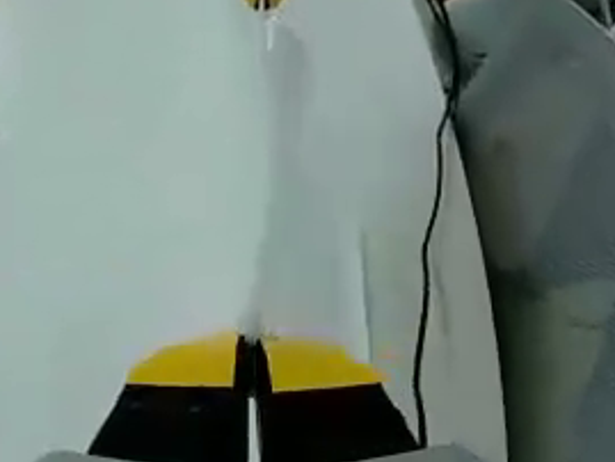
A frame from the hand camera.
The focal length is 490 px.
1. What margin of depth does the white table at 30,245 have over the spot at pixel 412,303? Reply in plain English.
With the spot at pixel 412,303 set to zero depth, the white table at 30,245 sits at 2.9 inches.
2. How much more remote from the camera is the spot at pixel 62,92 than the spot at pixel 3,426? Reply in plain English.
The depth of the spot at pixel 62,92 exceeds that of the spot at pixel 3,426 by 7.7 inches.
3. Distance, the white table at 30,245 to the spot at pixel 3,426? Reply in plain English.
The white table at 30,245 and the spot at pixel 3,426 sit about 7.9 inches from each other.
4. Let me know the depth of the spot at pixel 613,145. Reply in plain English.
By my estimate, the spot at pixel 613,145 is 11.4 inches from the camera.
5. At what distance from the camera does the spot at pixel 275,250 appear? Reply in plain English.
The distance between the camera and the spot at pixel 275,250 comes out to 16.8 inches.
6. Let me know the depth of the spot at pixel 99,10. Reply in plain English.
Looking through the camera, the spot at pixel 99,10 is about 25.4 inches away.
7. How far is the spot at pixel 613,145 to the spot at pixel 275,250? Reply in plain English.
The segment joining the spot at pixel 613,145 and the spot at pixel 275,250 has a length of 11.4 inches.
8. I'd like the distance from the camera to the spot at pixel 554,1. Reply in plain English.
In camera coordinates, the spot at pixel 554,1 has a depth of 12.7 inches.
